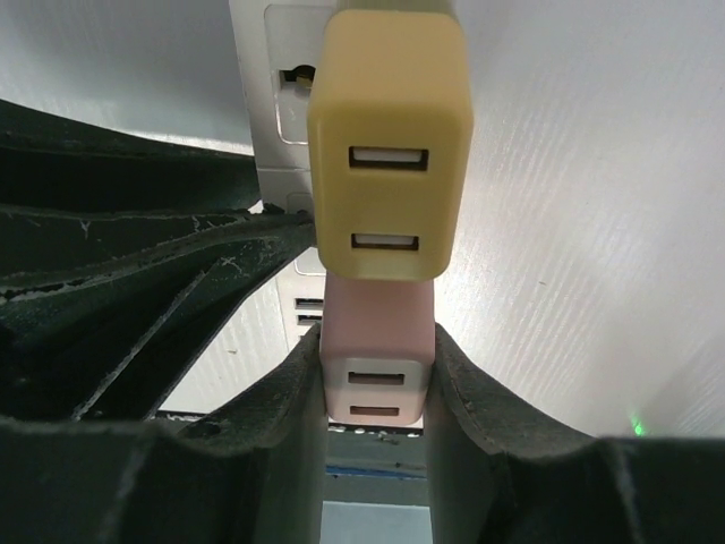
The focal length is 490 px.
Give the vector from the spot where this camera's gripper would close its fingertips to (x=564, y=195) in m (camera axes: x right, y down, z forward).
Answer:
(0.067, -0.044, 0.019)

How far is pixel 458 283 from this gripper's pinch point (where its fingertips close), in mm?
67

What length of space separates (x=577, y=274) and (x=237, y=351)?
0.165 metres

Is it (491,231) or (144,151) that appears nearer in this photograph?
(144,151)

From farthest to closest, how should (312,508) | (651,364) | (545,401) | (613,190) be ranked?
1. (545,401)
2. (651,364)
3. (613,190)
4. (312,508)

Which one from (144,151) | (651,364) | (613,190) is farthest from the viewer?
(651,364)

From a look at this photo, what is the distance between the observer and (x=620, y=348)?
0.766 feet

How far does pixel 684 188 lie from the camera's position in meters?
0.164

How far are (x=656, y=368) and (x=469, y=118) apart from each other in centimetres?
23.3

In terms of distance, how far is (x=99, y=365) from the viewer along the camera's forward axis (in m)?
0.110

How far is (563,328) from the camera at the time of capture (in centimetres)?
22.4

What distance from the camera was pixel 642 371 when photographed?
248mm

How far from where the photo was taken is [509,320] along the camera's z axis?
22.2cm

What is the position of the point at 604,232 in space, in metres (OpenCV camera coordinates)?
(0.092, -0.015, 0.181)

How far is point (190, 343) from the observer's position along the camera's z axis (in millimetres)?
135

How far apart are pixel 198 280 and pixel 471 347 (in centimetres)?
15.3

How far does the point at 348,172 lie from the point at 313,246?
0.248ft

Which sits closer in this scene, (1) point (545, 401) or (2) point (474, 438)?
(2) point (474, 438)

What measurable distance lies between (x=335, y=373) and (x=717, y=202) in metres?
0.152

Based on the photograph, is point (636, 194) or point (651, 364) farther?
point (651, 364)

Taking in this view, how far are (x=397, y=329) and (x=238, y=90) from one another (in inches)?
3.48

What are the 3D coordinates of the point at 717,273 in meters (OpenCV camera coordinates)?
(0.146, 0.001, 0.193)

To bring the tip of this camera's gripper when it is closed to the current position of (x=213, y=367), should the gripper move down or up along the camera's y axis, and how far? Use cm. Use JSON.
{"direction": "down", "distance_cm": 3.4}

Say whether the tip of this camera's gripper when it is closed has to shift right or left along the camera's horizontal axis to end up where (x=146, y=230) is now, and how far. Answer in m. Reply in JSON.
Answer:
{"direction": "left", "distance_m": 0.050}

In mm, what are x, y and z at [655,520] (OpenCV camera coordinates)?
(19, 16, 30)

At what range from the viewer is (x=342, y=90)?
0.238 feet

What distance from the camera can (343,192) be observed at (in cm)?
8.1
